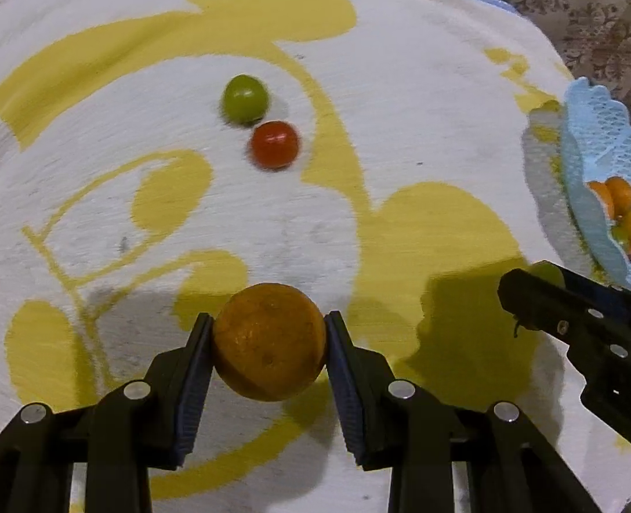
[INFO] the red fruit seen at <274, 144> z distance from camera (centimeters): 18.9
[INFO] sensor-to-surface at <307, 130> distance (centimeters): 21.8
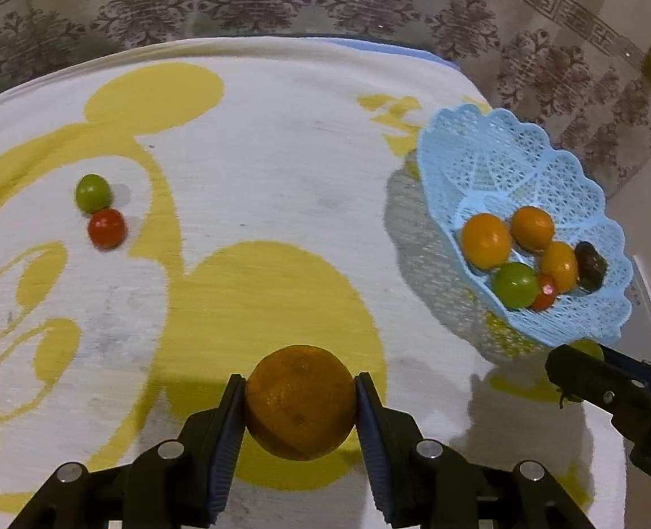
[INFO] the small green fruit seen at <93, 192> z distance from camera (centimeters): 20.8
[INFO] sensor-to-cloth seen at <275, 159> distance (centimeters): 26.7
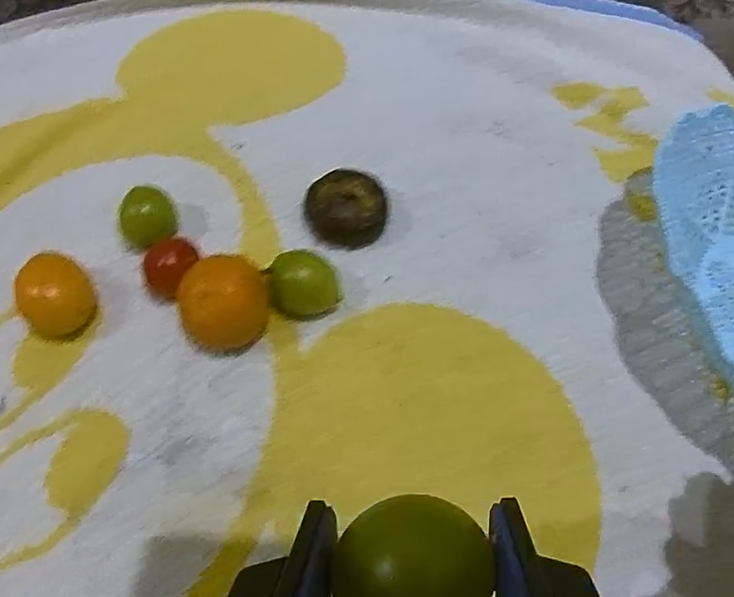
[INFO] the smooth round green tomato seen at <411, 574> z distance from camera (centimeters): 9.4
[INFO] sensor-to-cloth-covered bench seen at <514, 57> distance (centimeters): 35.3
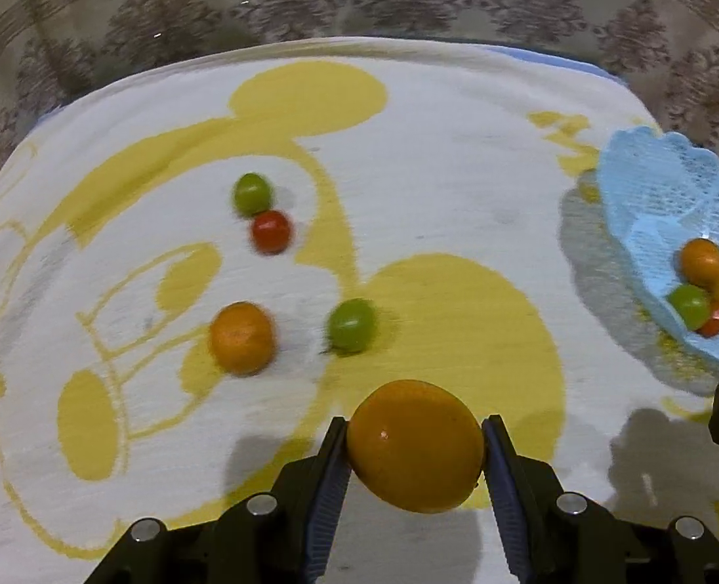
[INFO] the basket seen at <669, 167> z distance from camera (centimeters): 26.1
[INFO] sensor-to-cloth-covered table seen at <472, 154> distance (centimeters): 30.2
